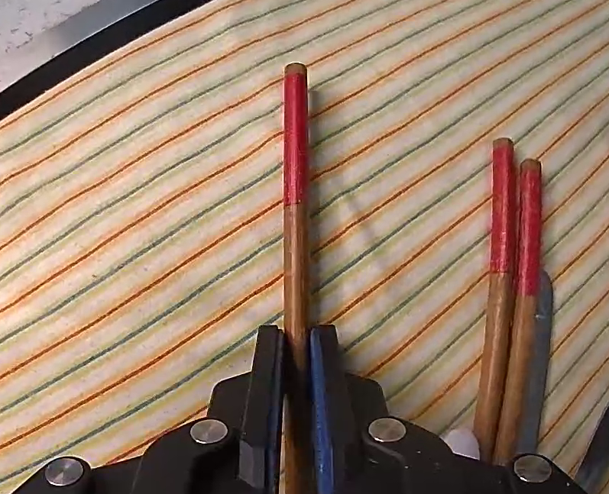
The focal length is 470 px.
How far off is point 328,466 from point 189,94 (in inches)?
4.74

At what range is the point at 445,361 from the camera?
131 mm

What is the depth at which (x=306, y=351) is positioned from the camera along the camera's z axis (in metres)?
0.122

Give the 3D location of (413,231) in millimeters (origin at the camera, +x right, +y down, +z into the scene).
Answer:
(33, -4, 140)

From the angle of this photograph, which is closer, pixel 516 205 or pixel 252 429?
pixel 252 429

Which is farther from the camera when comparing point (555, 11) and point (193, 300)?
point (555, 11)

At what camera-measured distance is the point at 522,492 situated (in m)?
0.065

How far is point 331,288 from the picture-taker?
0.134m

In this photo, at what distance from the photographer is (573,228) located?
0.145 m

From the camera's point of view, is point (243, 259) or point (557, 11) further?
point (557, 11)

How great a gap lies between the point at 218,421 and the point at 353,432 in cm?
2.5

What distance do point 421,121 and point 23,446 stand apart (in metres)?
0.163

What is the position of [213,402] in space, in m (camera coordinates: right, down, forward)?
(-0.019, 0.033, 0.095)

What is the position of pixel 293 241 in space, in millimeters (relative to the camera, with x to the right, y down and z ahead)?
(-3, -1, 131)

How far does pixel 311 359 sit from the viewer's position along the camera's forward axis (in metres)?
0.112

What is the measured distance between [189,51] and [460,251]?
112 mm

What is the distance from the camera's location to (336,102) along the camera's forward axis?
15.0 centimetres

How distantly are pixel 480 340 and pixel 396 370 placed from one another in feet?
0.092

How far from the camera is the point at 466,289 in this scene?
0.137m

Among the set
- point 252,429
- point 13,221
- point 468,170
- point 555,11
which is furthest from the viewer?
point 555,11

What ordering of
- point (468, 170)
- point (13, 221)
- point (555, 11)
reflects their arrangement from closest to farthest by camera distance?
point (13, 221) → point (468, 170) → point (555, 11)

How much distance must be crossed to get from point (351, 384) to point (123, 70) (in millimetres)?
123

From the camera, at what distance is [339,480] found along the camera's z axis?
0.241ft
